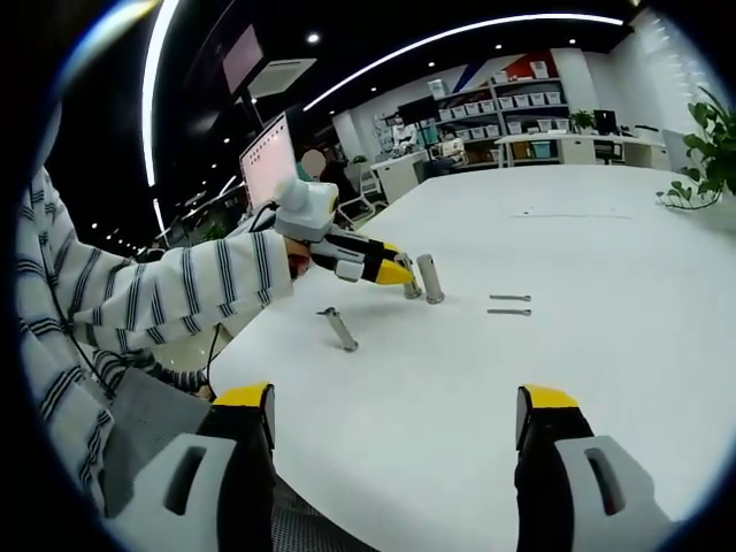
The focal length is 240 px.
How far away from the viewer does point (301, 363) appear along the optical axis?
304 millimetres

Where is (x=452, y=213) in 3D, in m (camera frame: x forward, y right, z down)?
(0.591, 0.176, -0.176)

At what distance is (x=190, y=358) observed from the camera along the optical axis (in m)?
2.071

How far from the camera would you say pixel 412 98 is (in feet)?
14.995

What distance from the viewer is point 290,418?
22.9 cm

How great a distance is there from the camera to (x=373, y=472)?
156 mm

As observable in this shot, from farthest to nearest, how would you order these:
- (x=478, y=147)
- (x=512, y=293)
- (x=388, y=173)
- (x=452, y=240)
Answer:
(x=478, y=147) → (x=388, y=173) → (x=452, y=240) → (x=512, y=293)

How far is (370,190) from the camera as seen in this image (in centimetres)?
358.7

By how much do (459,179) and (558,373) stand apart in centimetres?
90.1

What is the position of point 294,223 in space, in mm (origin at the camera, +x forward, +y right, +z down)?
(260, -101, -67)

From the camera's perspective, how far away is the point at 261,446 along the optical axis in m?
0.093

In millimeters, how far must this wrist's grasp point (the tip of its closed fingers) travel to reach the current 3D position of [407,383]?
111

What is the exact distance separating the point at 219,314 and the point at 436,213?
1.834 feet

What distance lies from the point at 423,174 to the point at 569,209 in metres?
3.632

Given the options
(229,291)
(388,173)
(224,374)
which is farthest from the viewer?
(388,173)

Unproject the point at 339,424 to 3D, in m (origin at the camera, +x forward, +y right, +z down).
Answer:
(0.207, -0.043, 0.140)

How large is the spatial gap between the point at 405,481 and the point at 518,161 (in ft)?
17.846

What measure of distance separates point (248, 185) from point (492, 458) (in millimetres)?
963

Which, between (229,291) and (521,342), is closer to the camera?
(521,342)

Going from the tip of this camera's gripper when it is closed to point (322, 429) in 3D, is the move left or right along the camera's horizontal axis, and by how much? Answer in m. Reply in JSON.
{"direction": "left", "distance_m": 0.065}

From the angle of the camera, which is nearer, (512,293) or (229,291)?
(229,291)

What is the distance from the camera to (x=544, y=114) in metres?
3.223

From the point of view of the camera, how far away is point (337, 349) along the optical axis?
308 mm

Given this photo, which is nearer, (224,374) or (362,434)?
(362,434)

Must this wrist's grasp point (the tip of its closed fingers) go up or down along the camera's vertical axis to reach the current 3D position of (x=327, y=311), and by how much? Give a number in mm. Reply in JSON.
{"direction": "up", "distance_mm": 29}

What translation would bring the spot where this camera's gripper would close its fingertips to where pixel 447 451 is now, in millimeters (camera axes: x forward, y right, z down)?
(28, 47, 71)

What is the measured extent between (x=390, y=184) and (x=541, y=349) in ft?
11.838
